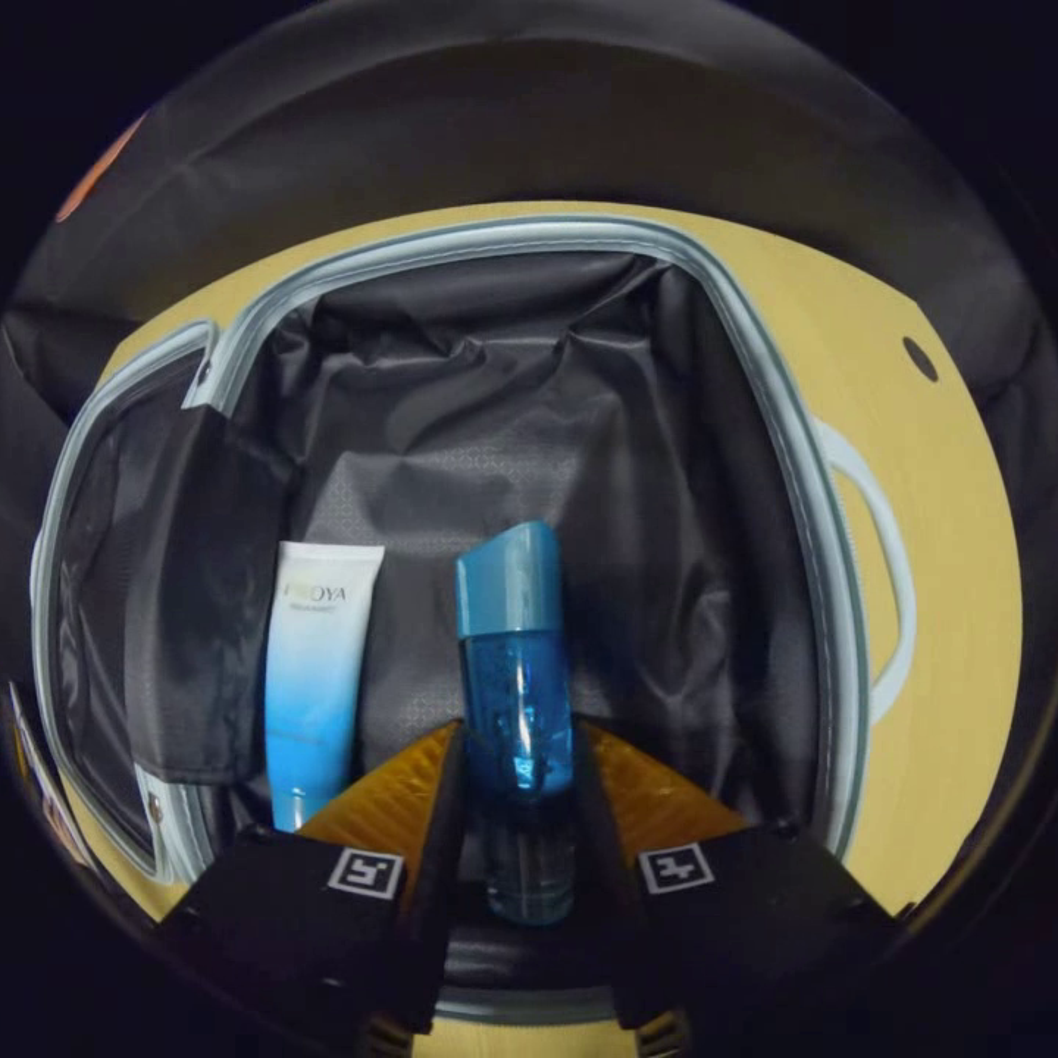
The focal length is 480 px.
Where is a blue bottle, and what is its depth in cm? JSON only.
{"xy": [520, 761], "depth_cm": 12.2}
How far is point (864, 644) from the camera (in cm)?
11.2
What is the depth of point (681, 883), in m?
0.060
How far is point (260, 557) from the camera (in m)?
0.189
